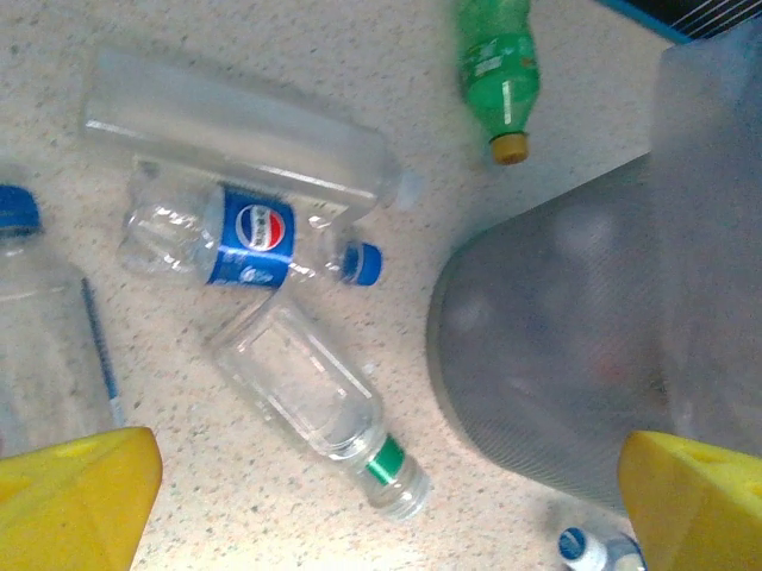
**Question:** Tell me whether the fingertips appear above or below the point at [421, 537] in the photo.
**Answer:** above

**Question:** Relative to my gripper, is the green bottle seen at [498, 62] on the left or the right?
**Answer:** right

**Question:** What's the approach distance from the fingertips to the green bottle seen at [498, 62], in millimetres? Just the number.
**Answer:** 340

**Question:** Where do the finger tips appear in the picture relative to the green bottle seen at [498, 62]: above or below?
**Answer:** below

